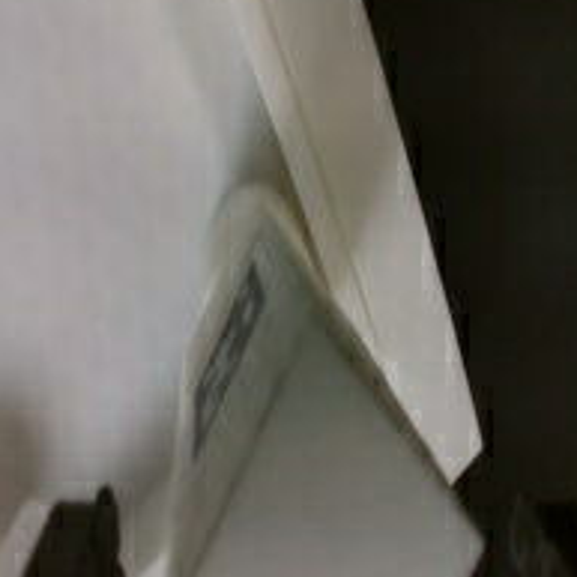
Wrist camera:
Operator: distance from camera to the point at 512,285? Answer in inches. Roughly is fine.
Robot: I'd estimate 7in.
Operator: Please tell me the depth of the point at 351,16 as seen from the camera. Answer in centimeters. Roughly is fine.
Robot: Maybe 12cm.
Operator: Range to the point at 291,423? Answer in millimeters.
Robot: Its depth is about 62mm.
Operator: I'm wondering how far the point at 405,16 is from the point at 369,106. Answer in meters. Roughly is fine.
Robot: Somewhere around 0.04m.
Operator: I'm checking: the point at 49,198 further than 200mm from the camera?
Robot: nope
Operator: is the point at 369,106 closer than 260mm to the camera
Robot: yep
